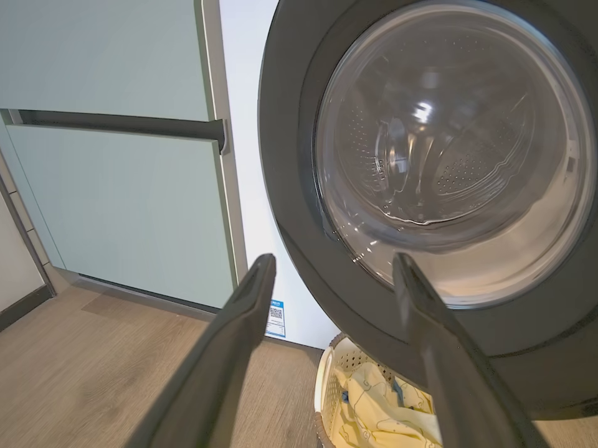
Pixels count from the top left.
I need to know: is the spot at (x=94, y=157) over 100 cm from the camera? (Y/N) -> N
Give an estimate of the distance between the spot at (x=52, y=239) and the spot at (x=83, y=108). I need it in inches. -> 17.3 in
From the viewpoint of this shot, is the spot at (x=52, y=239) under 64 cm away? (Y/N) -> N
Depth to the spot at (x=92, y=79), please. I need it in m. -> 0.518 m
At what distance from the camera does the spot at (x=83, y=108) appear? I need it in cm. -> 55.9 cm
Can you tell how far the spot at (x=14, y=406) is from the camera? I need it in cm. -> 66.7 cm
